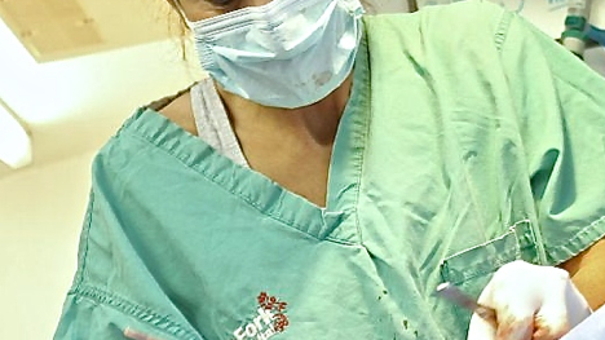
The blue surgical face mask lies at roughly 1.58 m from the camera.
